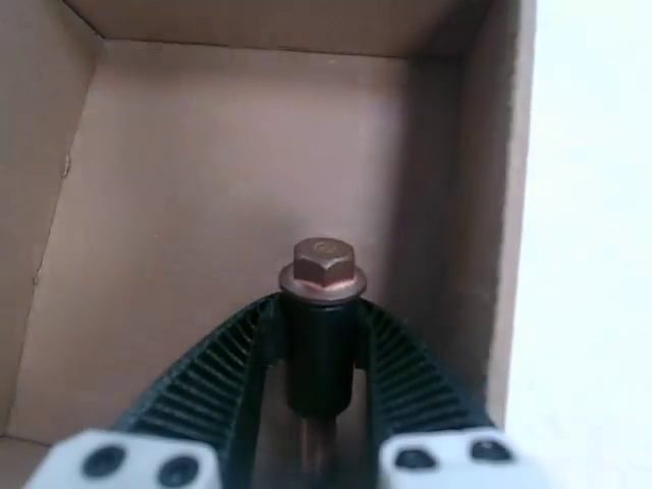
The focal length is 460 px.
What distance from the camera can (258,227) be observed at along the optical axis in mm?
162

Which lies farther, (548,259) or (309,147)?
(309,147)

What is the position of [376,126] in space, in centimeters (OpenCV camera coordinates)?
(1.5, -4.2, 16.4)

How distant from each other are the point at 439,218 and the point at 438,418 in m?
0.081

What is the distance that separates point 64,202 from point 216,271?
66mm

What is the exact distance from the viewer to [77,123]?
0.180 meters

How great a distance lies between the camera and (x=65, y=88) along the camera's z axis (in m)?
0.173

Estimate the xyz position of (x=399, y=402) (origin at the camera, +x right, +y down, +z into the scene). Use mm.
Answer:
(13, 31, 91)

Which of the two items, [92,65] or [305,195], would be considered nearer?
[305,195]

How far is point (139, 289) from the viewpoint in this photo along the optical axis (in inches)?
6.41

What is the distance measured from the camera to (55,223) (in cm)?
17.2

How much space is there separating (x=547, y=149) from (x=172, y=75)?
0.454 ft

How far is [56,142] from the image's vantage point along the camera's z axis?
0.171 meters

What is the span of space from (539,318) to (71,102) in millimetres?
184

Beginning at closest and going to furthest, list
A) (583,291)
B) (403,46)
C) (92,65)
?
1. (583,291)
2. (403,46)
3. (92,65)

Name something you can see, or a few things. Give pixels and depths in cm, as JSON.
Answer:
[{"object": "cardboard box", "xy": [204, 182], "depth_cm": 16.8}]

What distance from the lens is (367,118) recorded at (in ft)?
0.542

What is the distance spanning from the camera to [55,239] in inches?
6.72
